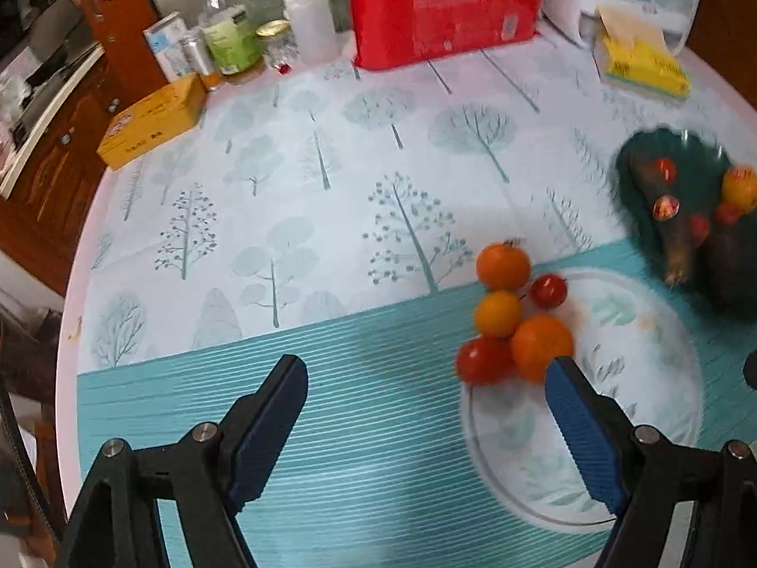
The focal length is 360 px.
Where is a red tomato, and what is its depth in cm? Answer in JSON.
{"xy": [547, 290], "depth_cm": 24.1}
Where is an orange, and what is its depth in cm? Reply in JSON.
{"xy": [541, 338], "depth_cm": 21.1}
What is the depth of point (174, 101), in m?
0.370
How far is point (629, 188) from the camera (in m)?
0.280
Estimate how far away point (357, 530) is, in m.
0.186
